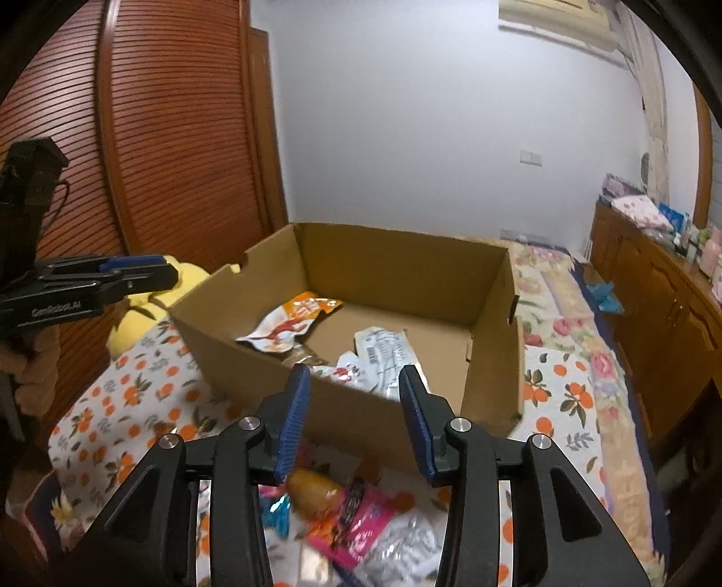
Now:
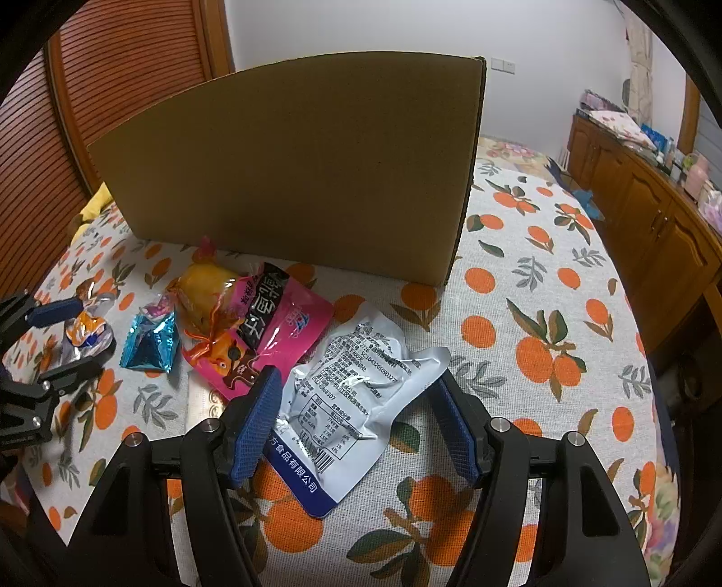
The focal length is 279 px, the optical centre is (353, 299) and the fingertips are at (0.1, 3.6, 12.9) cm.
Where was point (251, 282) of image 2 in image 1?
[346, 491]
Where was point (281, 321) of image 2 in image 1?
[363, 511]
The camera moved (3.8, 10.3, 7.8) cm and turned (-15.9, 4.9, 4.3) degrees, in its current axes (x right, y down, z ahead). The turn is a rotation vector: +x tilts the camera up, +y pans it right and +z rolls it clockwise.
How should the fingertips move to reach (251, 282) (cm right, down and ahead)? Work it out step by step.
Match in image 1: (346, 491)
Lens distortion: too large to triangulate
Depth by eye ≈ 13.5 cm
Right of the camera ≈ -5.2 cm
Down from the camera ≈ -0.8 cm
From the fingertips = (right, down, depth) - fingertips = (-5.2, -0.8, 13.5) - (0.1, 3.6, 12.9) = (-5.3, -4.4, 0.6) cm
Between the fingers? no
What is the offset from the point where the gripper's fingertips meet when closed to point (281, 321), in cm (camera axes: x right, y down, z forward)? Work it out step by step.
Match in image 1: (363, 511)
Lens distortion: too large to triangulate
Depth by eye ≈ 13.7 cm
Right of the camera = (x - centre x) × depth / focal length = (281 - 353) × 13.7 / 279 = -3.5 cm
Down from the camera = (y - centre y) × depth / focal length = (321 - 299) × 13.7 / 279 = 1.1 cm
From the fingertips = (right, down, depth) - fingertips = (-3.5, 1.1, 13.7) - (0.1, 3.6, 12.9) = (-3.6, -2.5, 0.8) cm
Between the fingers? no
